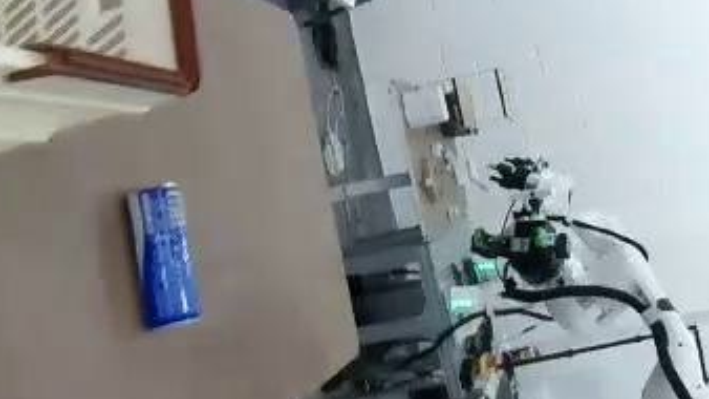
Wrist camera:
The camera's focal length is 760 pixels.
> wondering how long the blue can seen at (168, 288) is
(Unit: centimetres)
Somewhere around 12.9 centimetres.
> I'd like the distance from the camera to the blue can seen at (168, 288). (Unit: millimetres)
The blue can seen at (168, 288) sits about 667 millimetres away.
